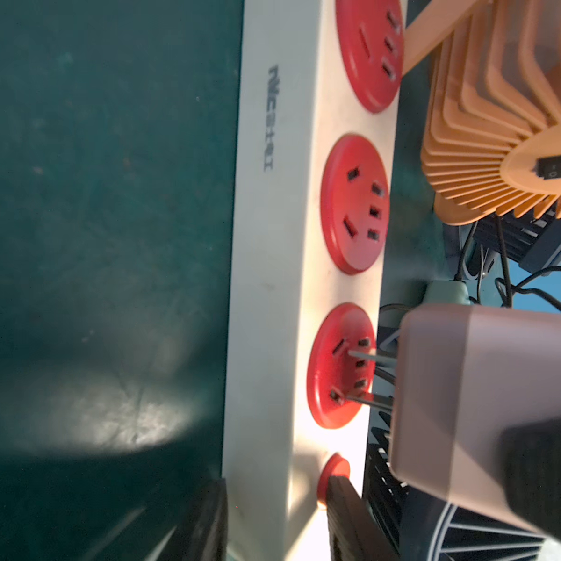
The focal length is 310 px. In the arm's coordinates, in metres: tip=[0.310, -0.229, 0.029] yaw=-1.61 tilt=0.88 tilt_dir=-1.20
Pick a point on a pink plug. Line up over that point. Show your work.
Pink plug: pixel (514, 404)
Where the gripper would land: (279, 467)
Gap right in the picture ≈ 0.011 m
Gap up in the picture ≈ 0.033 m
Picture right, in the arm's axes = (cos(yaw), sin(yaw)) = (cos(-1.61), sin(-1.61)) = (-0.039, -0.999)
Picture up, in the arm's axes = (-sin(yaw), cos(yaw)) = (0.999, -0.039)
Move = gap right · picture right + gap up · picture up = 0.011 · (-0.039, -0.999) + 0.033 · (0.999, -0.039) = (0.033, -0.012) m
Goal = tip + move = (0.310, -0.229) + (0.033, -0.012) = (0.343, -0.241) m
Distance to move = √(0.033² + (-0.012)²) = 0.035 m
Lined up already (within 0.02 m)? 0.035 ≥ 0.02, so no
